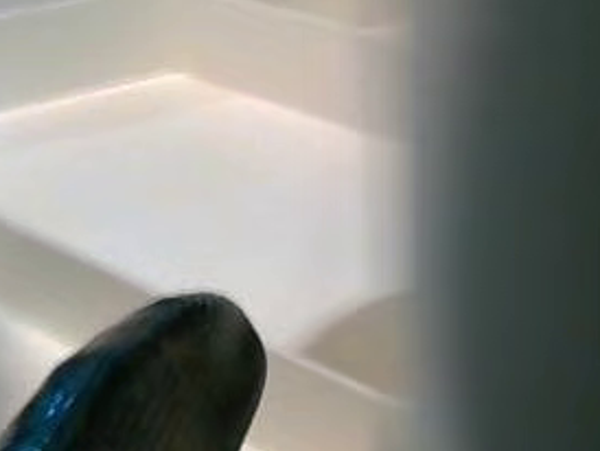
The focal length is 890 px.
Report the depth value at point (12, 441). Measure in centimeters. 7.7 cm.
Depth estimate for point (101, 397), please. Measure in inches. 3.0 in.
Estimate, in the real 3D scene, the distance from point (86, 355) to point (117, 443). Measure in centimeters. 1.2 cm.
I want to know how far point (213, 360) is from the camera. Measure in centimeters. 8.7 cm.
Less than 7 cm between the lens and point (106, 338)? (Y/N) N.
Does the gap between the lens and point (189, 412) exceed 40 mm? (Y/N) Y.
